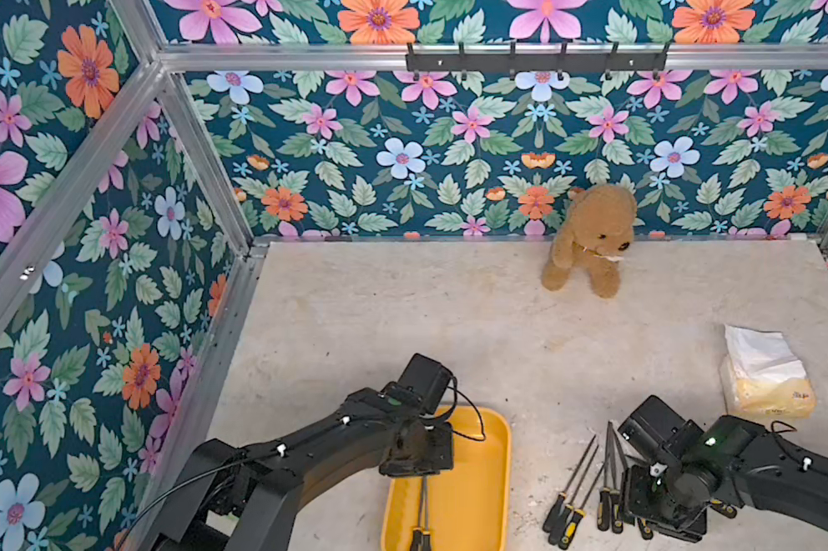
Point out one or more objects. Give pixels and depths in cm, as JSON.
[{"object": "brown teddy bear", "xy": [595, 235], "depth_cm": 101.8}]
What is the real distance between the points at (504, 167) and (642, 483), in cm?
62.9
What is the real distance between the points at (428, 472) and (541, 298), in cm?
43.1
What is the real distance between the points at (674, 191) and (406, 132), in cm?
52.3
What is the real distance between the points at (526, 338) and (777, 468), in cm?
57.2
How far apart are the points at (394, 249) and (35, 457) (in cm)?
65.9
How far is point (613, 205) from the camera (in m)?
0.998
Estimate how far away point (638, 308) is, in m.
1.124
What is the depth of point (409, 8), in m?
0.904
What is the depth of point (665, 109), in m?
1.052
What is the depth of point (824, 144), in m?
1.096
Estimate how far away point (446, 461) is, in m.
0.825
